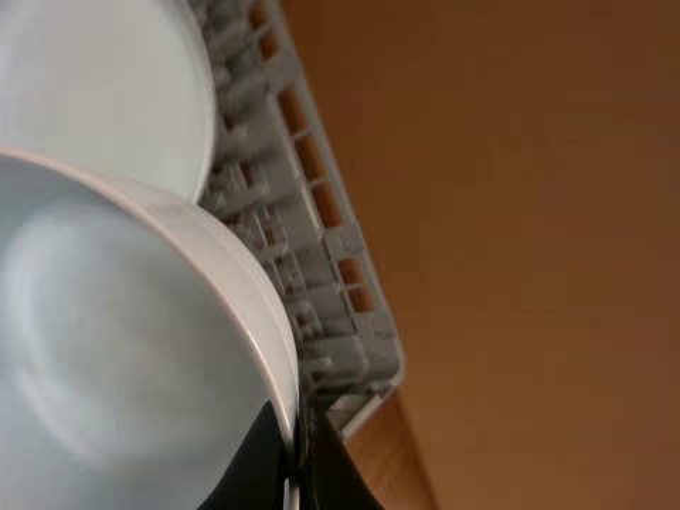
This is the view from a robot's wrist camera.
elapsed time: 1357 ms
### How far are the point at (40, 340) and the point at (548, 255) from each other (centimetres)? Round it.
49 cm.

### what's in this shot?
A dark gripper tip at the rim of a pale rounded dish, with another pale dish and a slotted rack behind it, over a brown surface.

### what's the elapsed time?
The elapsed time is 1357 ms.

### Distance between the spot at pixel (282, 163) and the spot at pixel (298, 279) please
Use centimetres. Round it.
13 cm.

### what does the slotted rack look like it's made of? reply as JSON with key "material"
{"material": "plastic"}

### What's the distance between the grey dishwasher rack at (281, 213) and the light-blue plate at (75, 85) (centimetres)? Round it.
28 cm.

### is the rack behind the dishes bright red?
No, the rack is grey.

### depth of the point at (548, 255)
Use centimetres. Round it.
51 cm.

